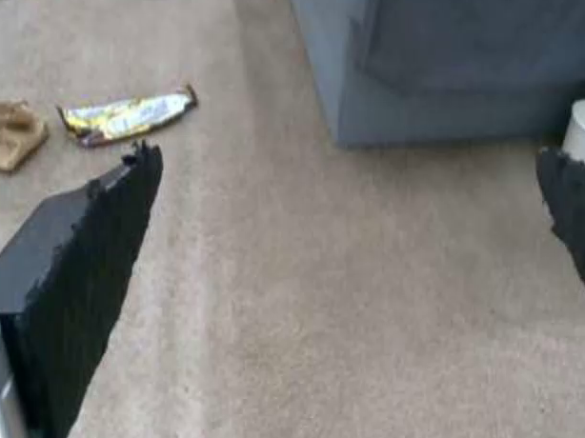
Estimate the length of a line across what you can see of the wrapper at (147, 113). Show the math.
Actual size ~ 19.2 cm
Opposite edges: (66, 128), (194, 106)
Size in the image = sqrt((194 - 66)**2 + (128 - 106)**2) = 130 px
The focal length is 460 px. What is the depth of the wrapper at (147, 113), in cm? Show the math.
Depth = focal length * actual size / size in the image = 460 * 19.2 / 130 = 67.9 cm
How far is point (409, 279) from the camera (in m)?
0.602
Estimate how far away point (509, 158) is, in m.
0.762
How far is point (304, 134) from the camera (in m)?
0.752
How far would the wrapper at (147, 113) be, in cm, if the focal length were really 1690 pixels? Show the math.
Depth = focal length * actual size / size in the image = 1690 * 19.2 / 130 = 249.6 cm
